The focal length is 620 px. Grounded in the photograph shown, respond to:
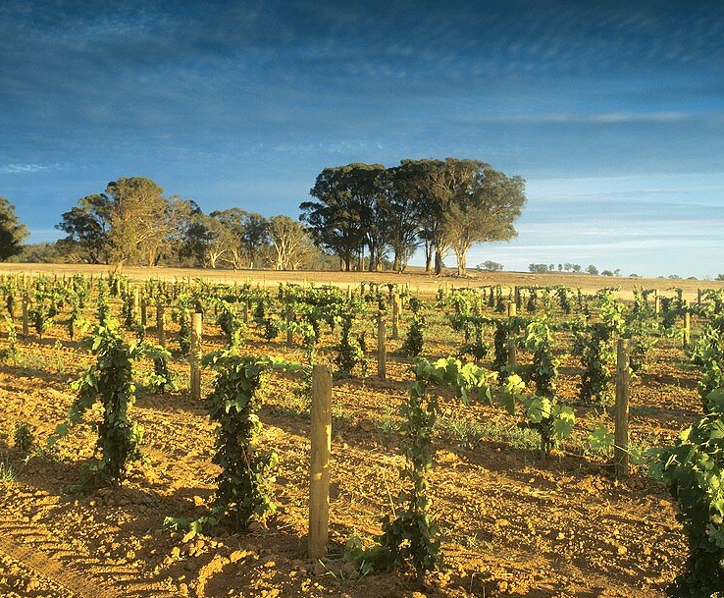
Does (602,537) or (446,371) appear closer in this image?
(446,371)

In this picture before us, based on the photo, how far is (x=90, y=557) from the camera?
16.8 ft

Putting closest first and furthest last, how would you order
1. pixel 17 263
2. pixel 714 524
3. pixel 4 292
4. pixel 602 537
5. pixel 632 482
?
pixel 714 524
pixel 602 537
pixel 632 482
pixel 4 292
pixel 17 263

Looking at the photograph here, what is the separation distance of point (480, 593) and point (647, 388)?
9.72 m

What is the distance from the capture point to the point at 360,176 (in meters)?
69.8

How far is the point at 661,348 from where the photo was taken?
61.7 feet

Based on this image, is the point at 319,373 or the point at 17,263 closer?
the point at 319,373

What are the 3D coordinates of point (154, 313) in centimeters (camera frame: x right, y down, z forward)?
(-820, 56, 2454)

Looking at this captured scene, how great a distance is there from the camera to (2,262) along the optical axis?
7042 centimetres

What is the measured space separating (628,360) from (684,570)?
356 cm

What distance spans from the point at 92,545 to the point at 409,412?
2.94m

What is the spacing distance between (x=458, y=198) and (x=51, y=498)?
58537 millimetres

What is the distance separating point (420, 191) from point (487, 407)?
5486cm

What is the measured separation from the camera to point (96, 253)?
2921 inches

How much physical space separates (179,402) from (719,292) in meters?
22.5

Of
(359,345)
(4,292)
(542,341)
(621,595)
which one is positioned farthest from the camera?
(4,292)

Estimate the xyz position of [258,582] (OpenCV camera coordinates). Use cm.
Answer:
(-76, 208, 467)

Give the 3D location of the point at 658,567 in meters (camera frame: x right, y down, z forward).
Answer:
(2.42, 2.18, 5.22)

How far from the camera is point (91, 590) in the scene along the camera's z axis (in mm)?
4599

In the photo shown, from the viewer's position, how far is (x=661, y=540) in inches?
227

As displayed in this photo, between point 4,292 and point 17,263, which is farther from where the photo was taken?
point 17,263

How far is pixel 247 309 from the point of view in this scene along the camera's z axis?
21366mm

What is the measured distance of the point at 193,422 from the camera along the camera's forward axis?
954 cm
